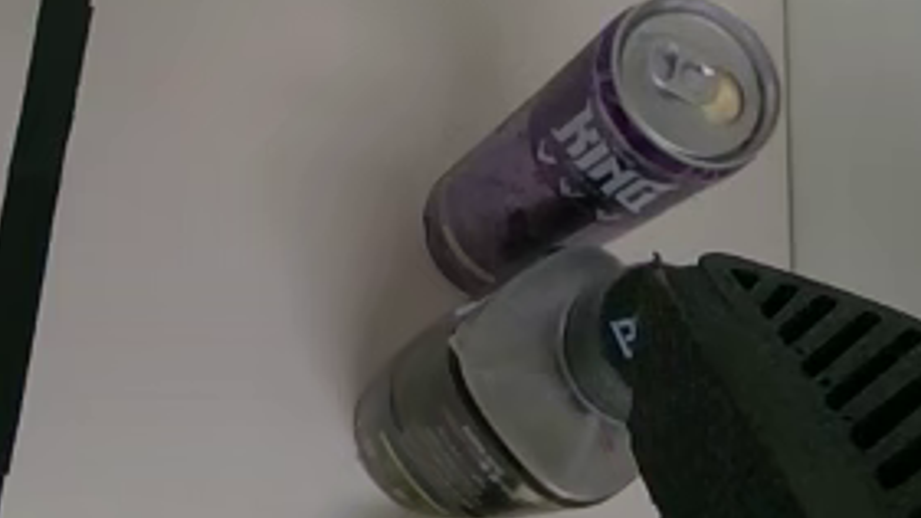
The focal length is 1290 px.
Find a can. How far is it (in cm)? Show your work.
Pixel: (666, 103)
Edges: (556, 76), (638, 222)
Apparent size = √((638 − 556)² + (222 − 76)²) = 167 px
Physical size ≈ 5.1 cm
Distance from the camera = focal length × physical size ÷ apparent size = 1290 × 5.1 ÷ 167 = 39.4 cm
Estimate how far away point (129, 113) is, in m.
0.484
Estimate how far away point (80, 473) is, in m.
0.440
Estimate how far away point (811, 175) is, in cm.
54.0
